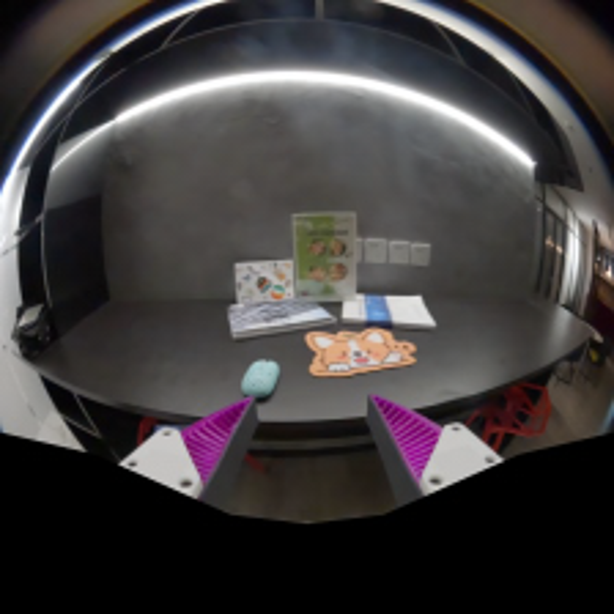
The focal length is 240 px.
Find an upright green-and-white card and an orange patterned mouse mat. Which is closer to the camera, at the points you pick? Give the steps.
Upright green-and-white card: pixel (324, 256), depth ≈ 80.9 cm
Orange patterned mouse mat: pixel (357, 349), depth ≈ 57.5 cm
Depths: 57.5 < 80.9
Answer: orange patterned mouse mat
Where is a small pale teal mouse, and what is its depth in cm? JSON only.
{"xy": [261, 379], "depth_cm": 42.0}
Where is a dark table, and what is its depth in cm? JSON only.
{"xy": [165, 352], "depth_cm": 52.9}
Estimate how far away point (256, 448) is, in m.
1.184
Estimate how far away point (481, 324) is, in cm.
69.9
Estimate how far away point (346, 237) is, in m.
0.787
